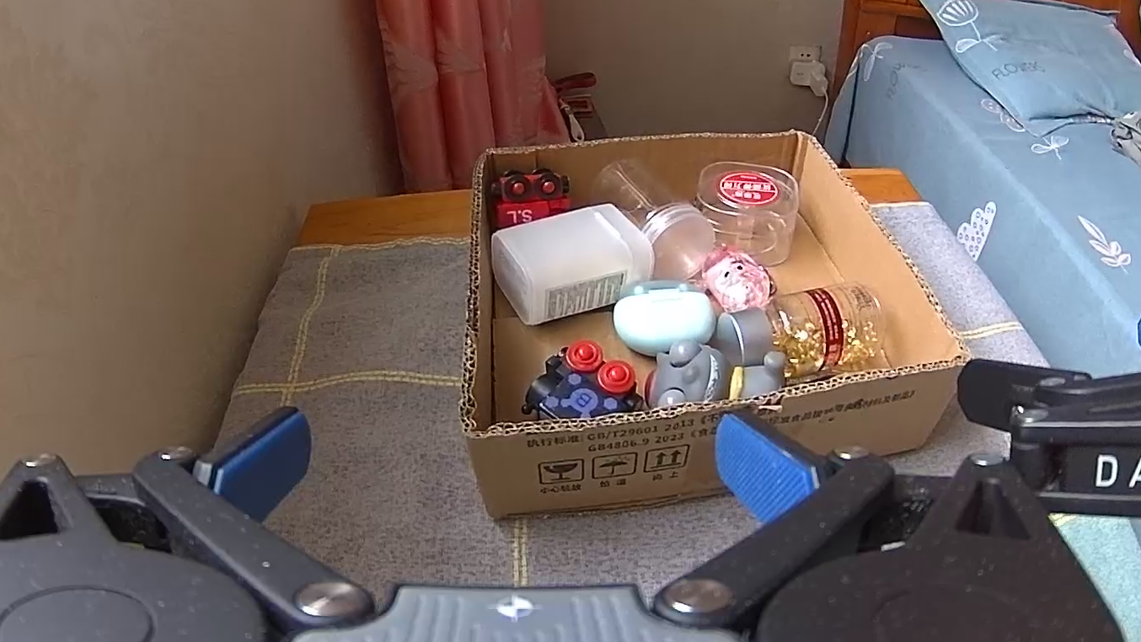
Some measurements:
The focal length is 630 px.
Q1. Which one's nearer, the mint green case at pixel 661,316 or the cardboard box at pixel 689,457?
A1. The nearer one is the cardboard box.

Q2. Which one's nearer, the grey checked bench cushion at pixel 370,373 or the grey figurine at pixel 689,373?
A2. The nearer one is the grey figurine.

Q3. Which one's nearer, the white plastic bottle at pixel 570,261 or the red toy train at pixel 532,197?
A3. The nearer one is the white plastic bottle.

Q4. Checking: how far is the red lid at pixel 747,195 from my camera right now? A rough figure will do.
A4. The depth is 41 cm.

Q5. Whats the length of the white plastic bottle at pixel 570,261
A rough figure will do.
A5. It's about 10 cm long.

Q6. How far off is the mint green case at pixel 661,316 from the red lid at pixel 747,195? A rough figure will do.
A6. They're about 13 cm apart.

